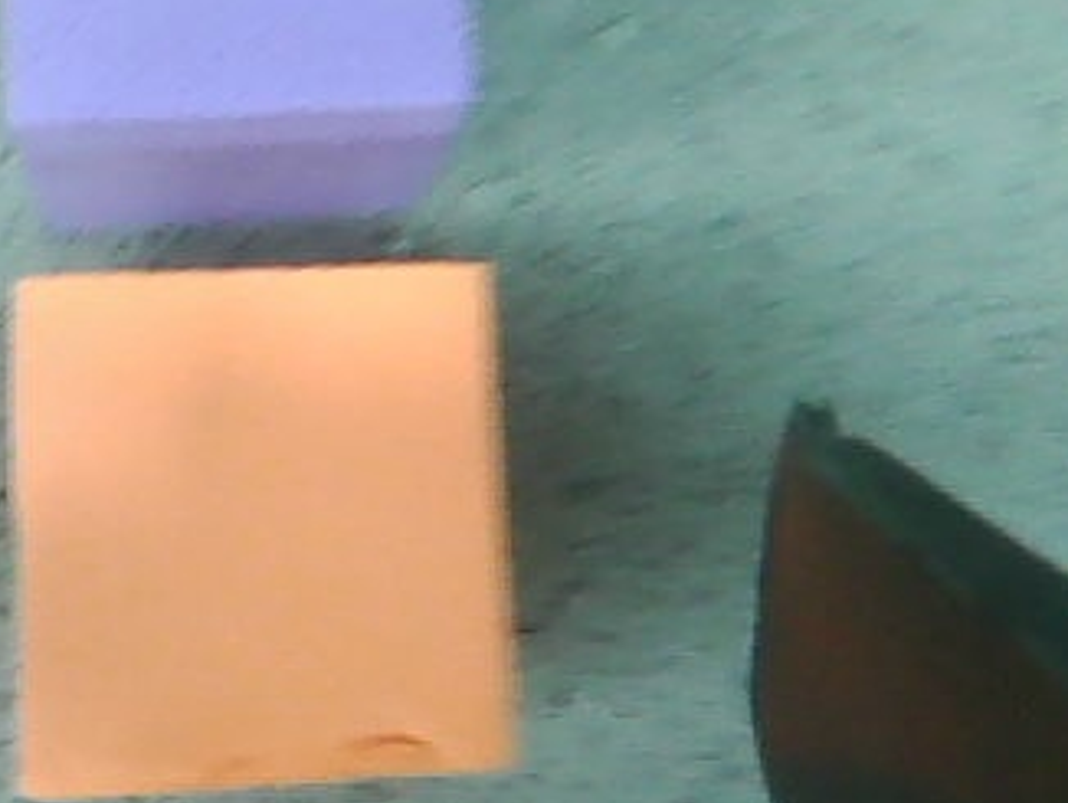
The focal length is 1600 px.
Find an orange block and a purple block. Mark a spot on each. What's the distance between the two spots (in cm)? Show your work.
Orange block: pixel (257, 453), depth ≈ 19.5 cm
Purple block: pixel (237, 21), depth ≈ 20.9 cm
Difference across the image ≈ 5.4 cm
Depth difference = 20.9 − 19.5 = 1.4 cm
Total distance = √(difference across the image² + depth difference²) = √(5.4² + 1.4²) = 5.6 cm
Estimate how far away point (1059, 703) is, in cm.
7.8
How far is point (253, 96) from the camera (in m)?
0.206
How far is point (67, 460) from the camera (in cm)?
19.4
